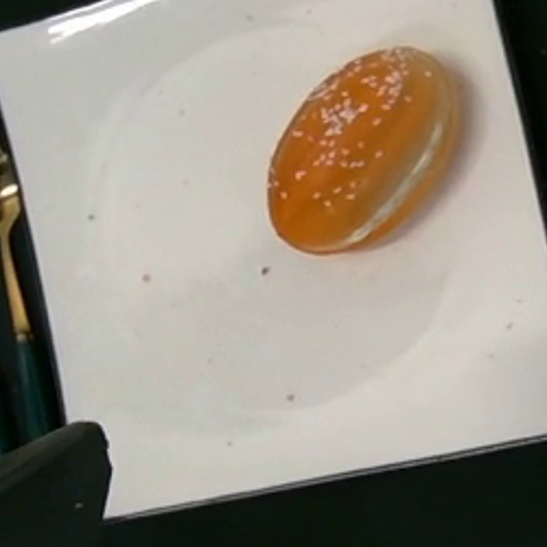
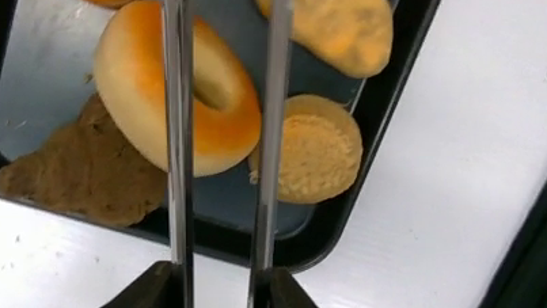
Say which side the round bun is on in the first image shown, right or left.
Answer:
Right.
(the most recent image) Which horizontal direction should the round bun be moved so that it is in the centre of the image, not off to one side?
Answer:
Right.
